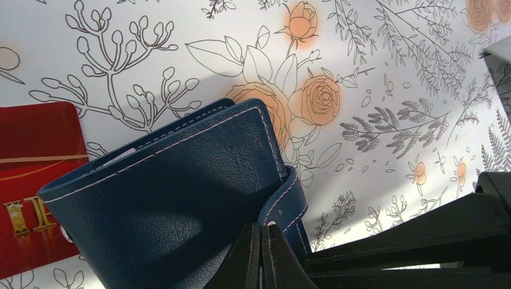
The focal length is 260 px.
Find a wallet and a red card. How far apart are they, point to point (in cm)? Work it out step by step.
Wallet: pixel (153, 207), depth: about 8.6 cm
Red card: pixel (43, 150), depth: about 8.5 cm
Difference across the image: about 4.1 cm
Depth difference = 8.6 - 8.5 = 0.1 cm
Straight-line distance = sqrt(difference across the image^2 + depth difference^2) = sqrt(4.1^2 + 0.1^2) = 4.1 cm
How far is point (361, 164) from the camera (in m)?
0.156
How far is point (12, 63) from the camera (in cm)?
8.0
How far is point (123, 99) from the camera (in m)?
0.095
